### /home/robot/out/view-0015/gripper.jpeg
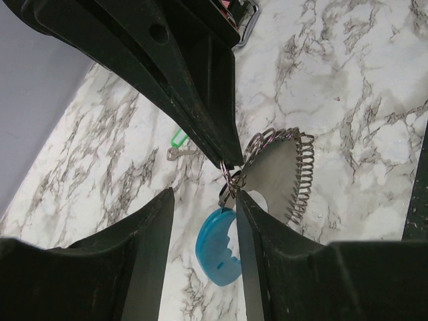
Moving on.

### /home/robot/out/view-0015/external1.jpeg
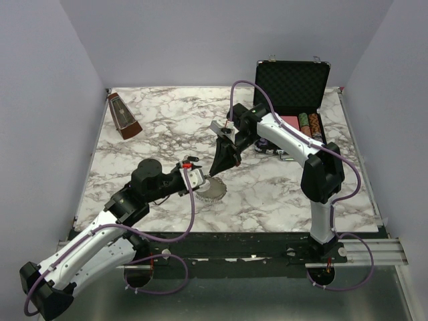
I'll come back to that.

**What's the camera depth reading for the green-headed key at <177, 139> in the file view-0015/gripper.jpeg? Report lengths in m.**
0.457m

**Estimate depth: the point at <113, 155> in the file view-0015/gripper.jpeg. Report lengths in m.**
0.509m

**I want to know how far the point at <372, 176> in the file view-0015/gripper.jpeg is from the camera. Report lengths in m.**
0.318m

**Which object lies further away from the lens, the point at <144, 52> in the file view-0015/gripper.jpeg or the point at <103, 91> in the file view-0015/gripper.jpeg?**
the point at <103, 91> in the file view-0015/gripper.jpeg

